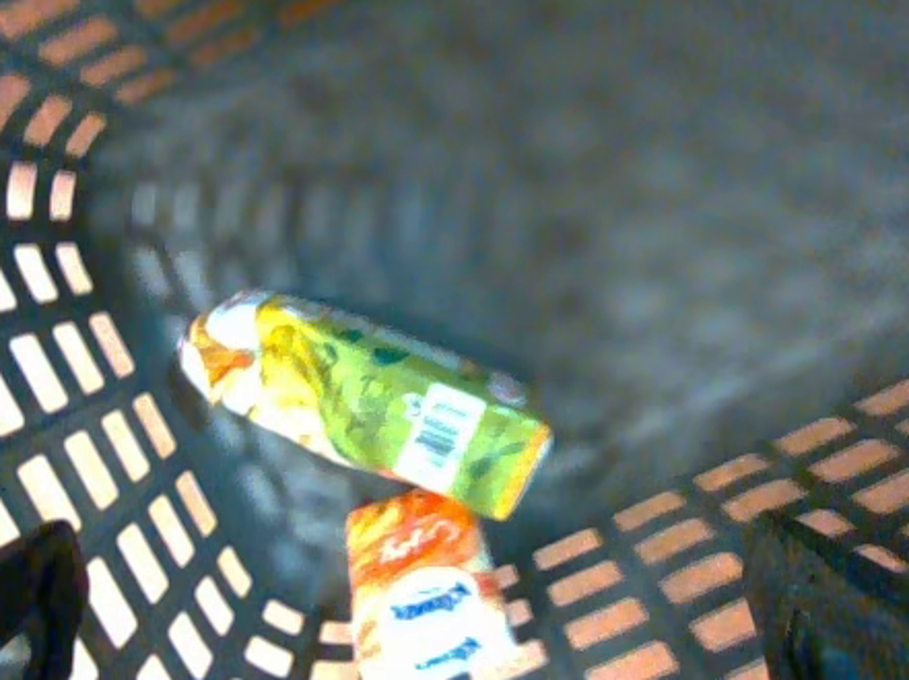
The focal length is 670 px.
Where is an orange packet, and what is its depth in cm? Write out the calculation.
Location: (425, 592)
Opposite edges: (354, 605), (492, 571)
Size in pixels = √((492 - 354)² + (605 - 571)²) = 142 px
Real size ≈ 5.2 cm
Distance = focal length × real size / size in pixels = 670 × 5.2 / 142 = 24.5 cm
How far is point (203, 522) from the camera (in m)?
0.263
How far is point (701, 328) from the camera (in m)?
0.288
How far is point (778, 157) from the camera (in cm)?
28.4
